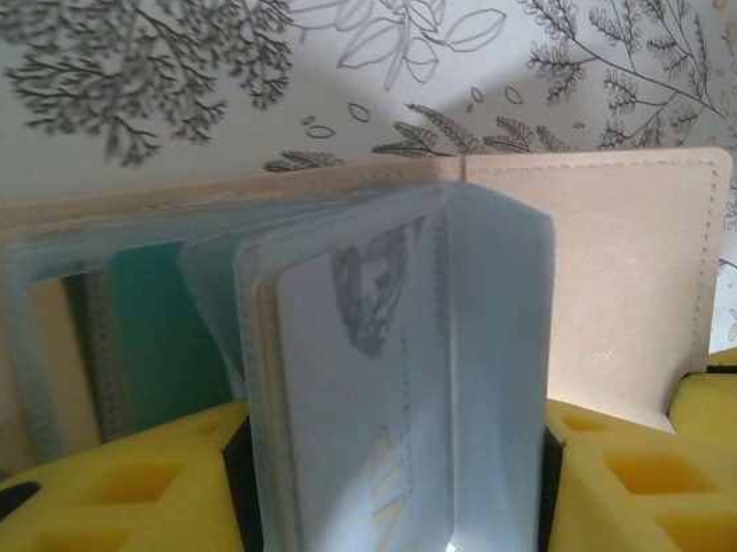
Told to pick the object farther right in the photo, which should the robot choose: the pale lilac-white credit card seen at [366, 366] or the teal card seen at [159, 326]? the pale lilac-white credit card
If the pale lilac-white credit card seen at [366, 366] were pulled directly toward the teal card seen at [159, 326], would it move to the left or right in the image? left
